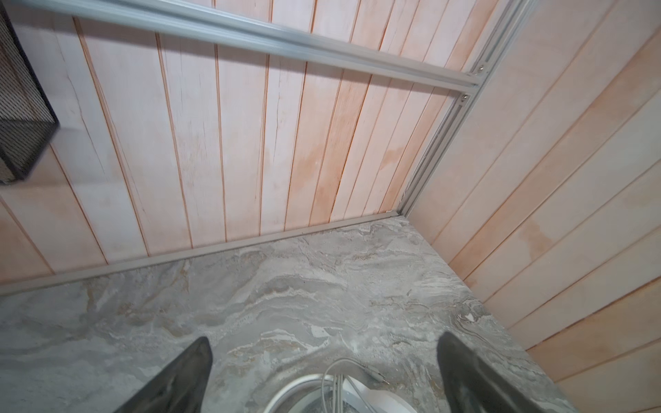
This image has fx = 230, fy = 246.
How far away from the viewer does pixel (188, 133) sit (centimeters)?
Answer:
37 centimeters
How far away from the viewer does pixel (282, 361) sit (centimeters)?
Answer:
38 centimeters
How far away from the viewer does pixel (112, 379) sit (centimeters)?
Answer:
31 centimeters
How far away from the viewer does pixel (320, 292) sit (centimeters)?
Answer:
48 centimeters
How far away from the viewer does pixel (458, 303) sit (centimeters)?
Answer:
55 centimeters
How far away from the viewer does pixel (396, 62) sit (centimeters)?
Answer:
41 centimeters
